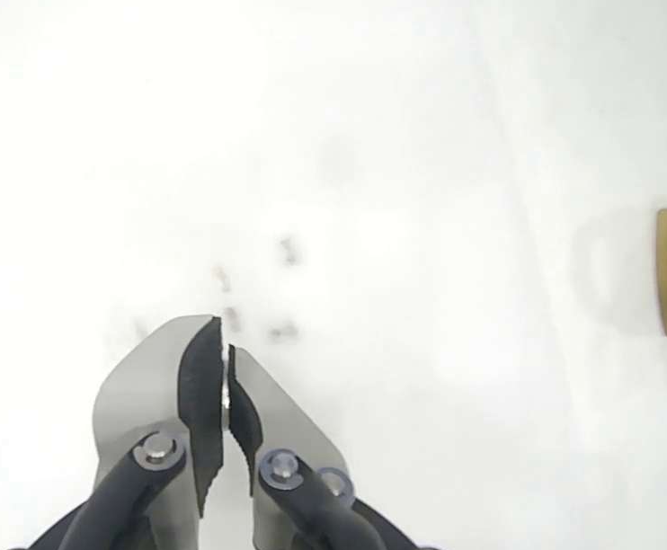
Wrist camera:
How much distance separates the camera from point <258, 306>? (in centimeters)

It's about 14.8 cm away.

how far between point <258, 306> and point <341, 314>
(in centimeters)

Approximately 2.9 cm.

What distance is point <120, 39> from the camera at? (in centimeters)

14.2 cm from the camera.

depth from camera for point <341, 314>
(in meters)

The camera is 0.154 m from point <341, 314>.

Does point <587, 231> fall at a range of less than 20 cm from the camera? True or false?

True

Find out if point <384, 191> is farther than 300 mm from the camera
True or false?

False

